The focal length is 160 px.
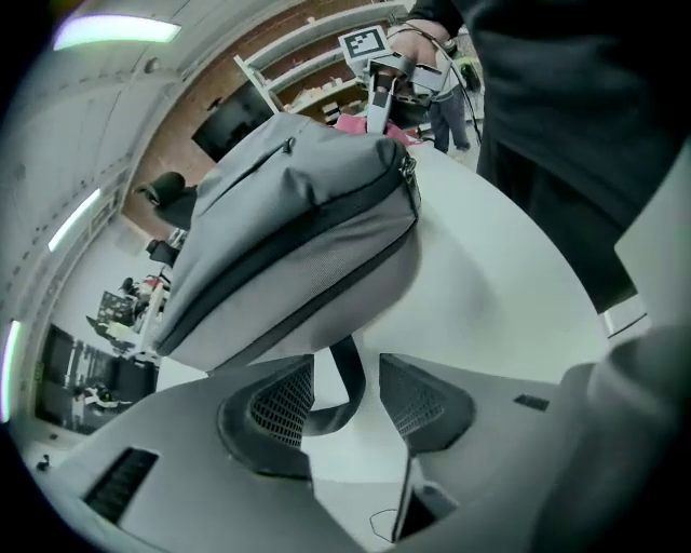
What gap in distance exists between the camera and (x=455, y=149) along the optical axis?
4.439 ft

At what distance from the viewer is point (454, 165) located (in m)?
0.210

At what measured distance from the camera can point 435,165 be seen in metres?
0.227

